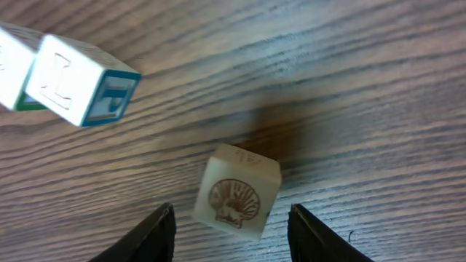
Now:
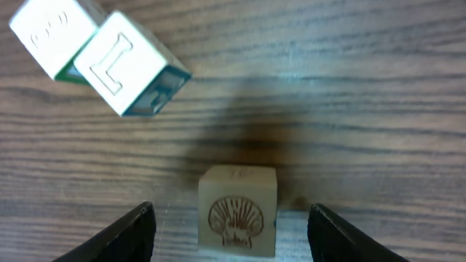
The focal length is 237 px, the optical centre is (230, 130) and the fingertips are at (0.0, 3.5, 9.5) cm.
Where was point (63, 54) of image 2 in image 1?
[13, 85]
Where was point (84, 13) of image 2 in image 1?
[20, 44]
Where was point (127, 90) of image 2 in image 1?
[77, 103]
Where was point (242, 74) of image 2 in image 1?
[185, 60]
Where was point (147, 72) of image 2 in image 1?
[89, 82]
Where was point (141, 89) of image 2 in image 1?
[89, 98]
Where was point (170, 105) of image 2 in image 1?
[131, 106]
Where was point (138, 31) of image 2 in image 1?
[72, 47]
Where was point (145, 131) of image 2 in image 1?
[116, 136]
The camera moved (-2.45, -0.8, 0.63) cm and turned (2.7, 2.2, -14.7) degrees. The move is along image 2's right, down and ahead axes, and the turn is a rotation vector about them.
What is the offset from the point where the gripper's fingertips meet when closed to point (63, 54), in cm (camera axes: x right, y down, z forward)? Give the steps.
Match in image 1: (13, 85)
Lens distortion: small
Corrected for the turn = (13, 85) rotated by (-2.7, -2.2, 14.7) degrees = (17, 39)
Disparity in x = 17 - 63 = -46 px
Pixels from centre = 17 - 230 = -213 px
Depth = (focal length * move right - pixels from centre * move ahead) / disparity = (237 * (-2.45) - (-213) * 0.63) / (-46) = (-580.65 - (-134.19)) / (-46) = -446.46 / (-46) = 9.7 cm
Right of the camera = (x - centre x) * depth / focal length = (63 - 230) * 9.7 / 237 = -6.8 cm
Down from the camera = (y - centre y) * depth / focal length = (54 - 130) * 9.7 / 237 = -3.1 cm
From the fingertips = (right, down, depth) - fingertips = (-6.8, -3.1, 9.7) - (0.0, 3.5, 9.5) = (-6.8, -6.6, 0.2) cm
Would closing now pinch that exact spot? no
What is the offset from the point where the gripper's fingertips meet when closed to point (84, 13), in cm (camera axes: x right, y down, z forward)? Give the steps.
Match in image 1: (20, 44)
Lens distortion: small
Corrected for the turn = (20, 44) rotated by (-2.7, -2.2, 14.7) degrees = (36, 2)
Disparity in x = 36 - 84 = -48 px
Pixels from centre = 36 - 230 = -194 px
Depth = (focal length * move right - pixels from centre * move ahead) / disparity = (237 * (-2.45) - (-194) * 0.63) / (-48) = (-580.65 - (-122.22)) / (-48) = -458.43 / (-48) = 9.6 cm
Right of the camera = (x - centre x) * depth / focal length = (84 - 230) * 9.6 / 237 = -5.9 cm
Down from the camera = (y - centre y) * depth / focal length = (13 - 130) * 9.6 / 237 = -4.7 cm
From the fingertips = (right, down, depth) - fingertips = (-5.9, -4.7, 9.6) - (0.0, 3.5, 9.5) = (-5.9, -8.2, 0.1) cm
Would closing now pinch that exact spot? no
